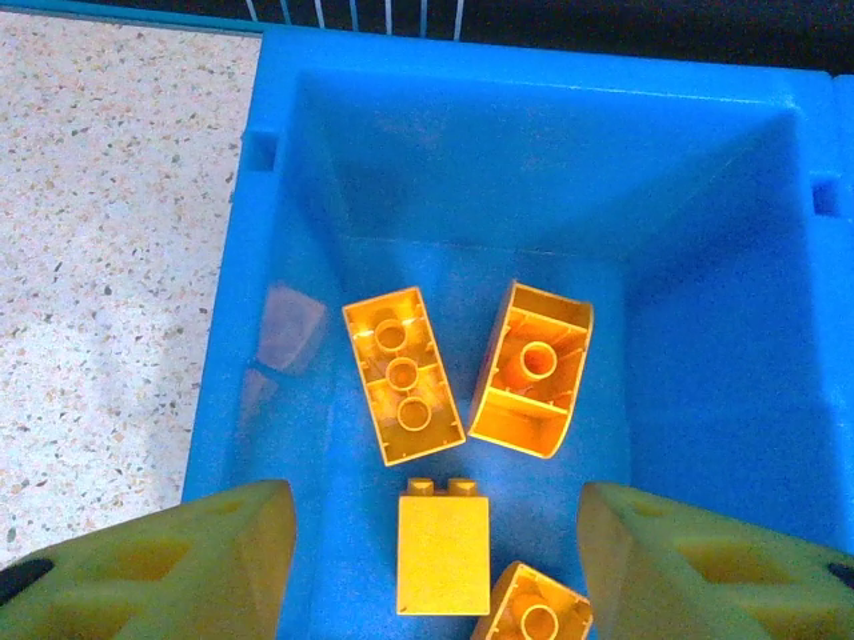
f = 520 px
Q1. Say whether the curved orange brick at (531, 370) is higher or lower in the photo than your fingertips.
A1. higher

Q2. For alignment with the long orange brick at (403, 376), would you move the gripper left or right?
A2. left

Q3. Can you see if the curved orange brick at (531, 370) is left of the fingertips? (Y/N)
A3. N

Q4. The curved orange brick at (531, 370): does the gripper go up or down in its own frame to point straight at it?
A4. down

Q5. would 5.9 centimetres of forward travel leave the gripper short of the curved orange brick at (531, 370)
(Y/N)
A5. Y

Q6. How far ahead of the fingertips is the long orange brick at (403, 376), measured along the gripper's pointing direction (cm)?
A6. around 10.2 centimetres

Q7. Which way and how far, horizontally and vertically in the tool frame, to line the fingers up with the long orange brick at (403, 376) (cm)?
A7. left: 1.2 centimetres and down: 3.9 centimetres

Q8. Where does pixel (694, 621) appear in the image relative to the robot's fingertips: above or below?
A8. below

